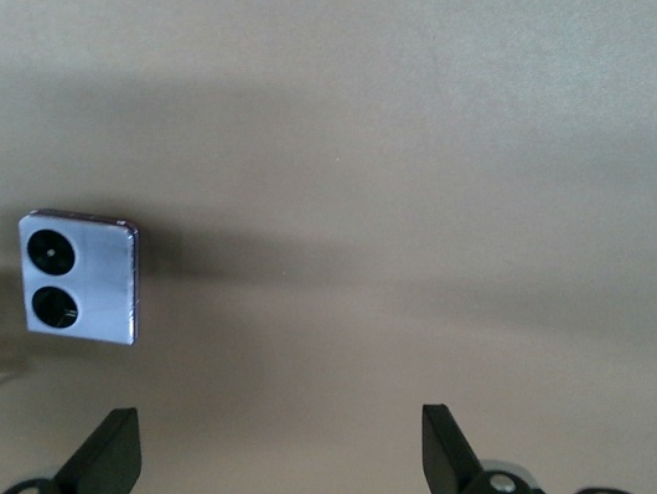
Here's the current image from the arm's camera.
[request] How far into the scene is the spot at pixel (489,5), counting from the camera (mm)? Digits only.
[reply] 263
[request] Give me the direct distance from the spot at pixel (242,241) to the spot at pixel (474,375). Answer in mm. Digits only.
[reply] 187
[request] Camera-to-spot at pixel (139,241) range (mm)? Digits only.
[reply] 316
[request] Could you tell me how far apart the spot at pixel (506,350) and the spot at pixel (320,232) really are (mm)? Digits only.
[reply] 153
[request] How far would I have to move to get from the spot at pixel (139,241) to the spot at pixel (149,114) in a straight line (mm)? Digits only.
[reply] 84
[request] what is distance of the spot at pixel (149,114) to the camera
Answer in mm. Digits only.
[reply] 288
[request] Could you estimate how far the spot at pixel (320,232) is from the camera (mm)? Digits only.
[reply] 310
[request] how far away is the spot at pixel (506,350) from the camera in this shot
Answer in mm. Digits only.
[reply] 335
